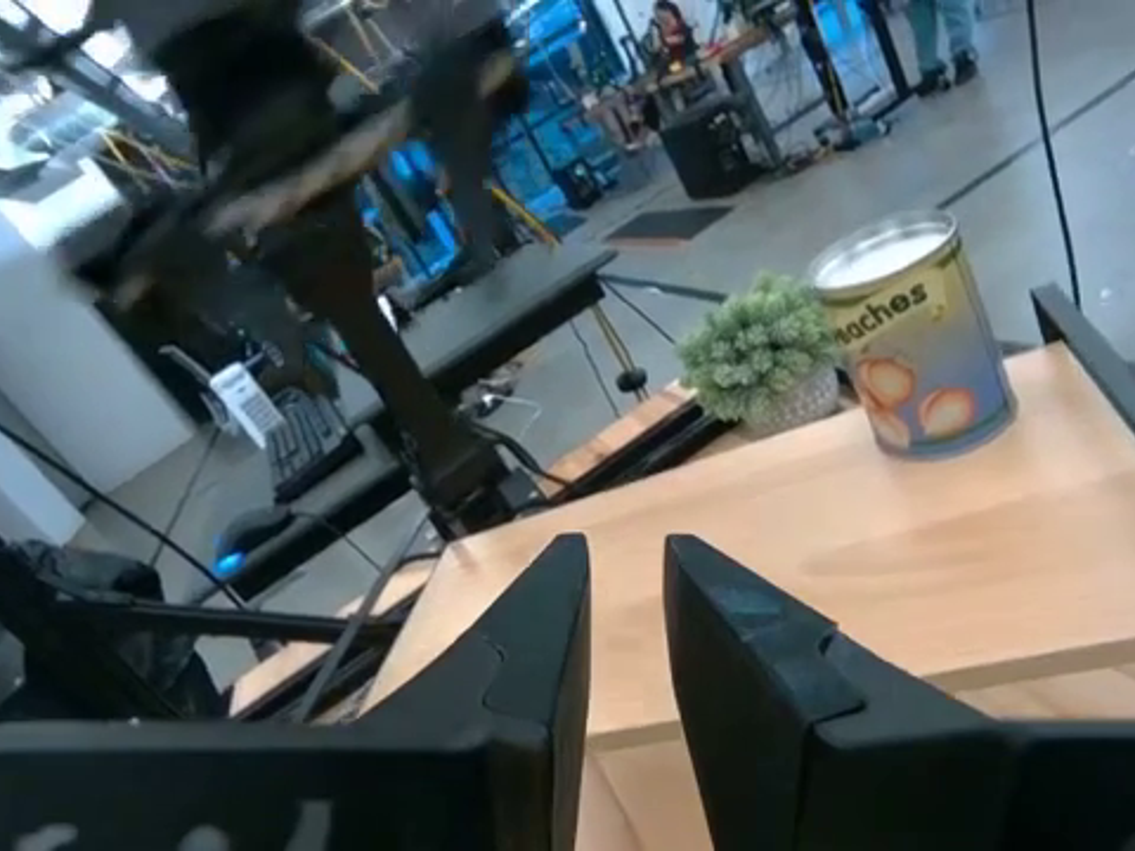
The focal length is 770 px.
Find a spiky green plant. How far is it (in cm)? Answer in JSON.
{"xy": [772, 343], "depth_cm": 66.4}
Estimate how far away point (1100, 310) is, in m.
2.093
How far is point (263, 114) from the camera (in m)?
0.274
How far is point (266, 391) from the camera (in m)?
3.442
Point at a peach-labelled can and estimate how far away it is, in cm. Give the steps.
Location: (911, 332)
Opposite edges: (872, 226), (953, 453)
Size in pixels = sqrt((953 - 872)^2 + (453 - 226)^2) = 241 px
Real size: about 11.5 cm
Distance from the camera = focal length * real size / size in pixels = 770 * 11.5 / 241 = 36.7 cm
